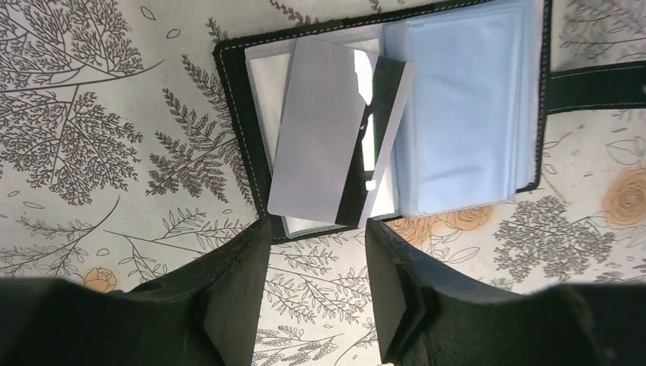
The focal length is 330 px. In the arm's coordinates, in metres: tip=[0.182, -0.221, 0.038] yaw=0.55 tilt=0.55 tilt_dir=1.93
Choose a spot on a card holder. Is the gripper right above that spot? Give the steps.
Card holder: at (236, 51)
Spot straight below the gripper: (315, 209)
Offset right in the image ≈ -0.035 m
Offset up in the image ≈ 0.075 m
Image right, in the arm's axes = (cos(yaw), sin(yaw)) = (cos(0.55), sin(0.55)) = (0.853, 0.523)
Image up, in the arm's axes = (-sin(yaw), cos(yaw)) = (-0.523, 0.853)
Move = offset right · image right + offset up · image up = -0.035 · (0.853, 0.523) + 0.075 · (-0.523, 0.853) = (-0.069, 0.046) m
Target = tip + move = (0.182, -0.221) + (-0.069, 0.046) = (0.113, -0.175) m
Length of the move = √((-0.069)² + 0.046²) = 0.083 m
Lined up (within 0.02 m)? 0.083 ≥ 0.02, so no
